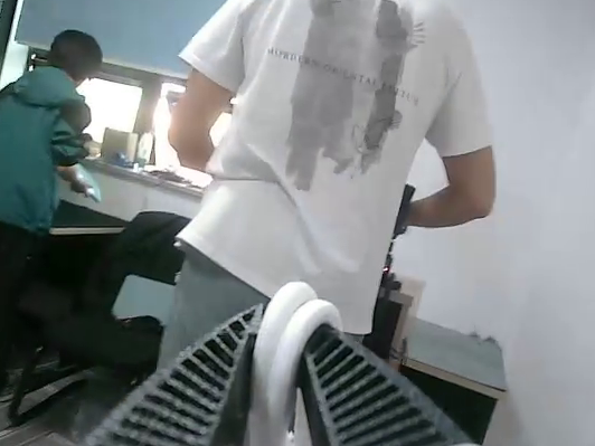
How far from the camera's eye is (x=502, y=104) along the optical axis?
5.817 ft

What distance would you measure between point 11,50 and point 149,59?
0.82 meters

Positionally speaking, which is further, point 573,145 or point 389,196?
point 573,145

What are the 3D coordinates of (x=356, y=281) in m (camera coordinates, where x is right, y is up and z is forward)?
(0.089, -0.089, 0.765)

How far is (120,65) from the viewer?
2366 mm

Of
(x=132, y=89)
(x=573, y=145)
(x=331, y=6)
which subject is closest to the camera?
(x=331, y=6)

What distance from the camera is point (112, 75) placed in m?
2.38

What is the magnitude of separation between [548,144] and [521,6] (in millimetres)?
502

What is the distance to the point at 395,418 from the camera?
9.0cm

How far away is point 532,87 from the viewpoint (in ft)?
5.70

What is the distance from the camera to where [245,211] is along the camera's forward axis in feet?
2.38

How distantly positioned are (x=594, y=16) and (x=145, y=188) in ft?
6.00

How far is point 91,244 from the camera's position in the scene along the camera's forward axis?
193.8 cm

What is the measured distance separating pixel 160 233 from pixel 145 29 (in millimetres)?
1081

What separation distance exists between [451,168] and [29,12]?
2519 mm

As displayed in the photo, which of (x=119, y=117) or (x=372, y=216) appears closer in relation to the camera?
(x=372, y=216)

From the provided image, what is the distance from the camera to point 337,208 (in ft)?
2.42

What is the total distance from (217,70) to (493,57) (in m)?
1.36

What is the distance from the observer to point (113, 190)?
2296mm

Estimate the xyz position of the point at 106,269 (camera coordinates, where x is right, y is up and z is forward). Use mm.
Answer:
(-657, -162, 1765)

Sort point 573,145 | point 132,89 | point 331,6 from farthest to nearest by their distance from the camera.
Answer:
point 132,89 > point 573,145 > point 331,6

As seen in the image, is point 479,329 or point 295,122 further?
point 479,329

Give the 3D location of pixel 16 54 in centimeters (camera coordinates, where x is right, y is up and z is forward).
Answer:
(-141.1, 84.8, 259.7)
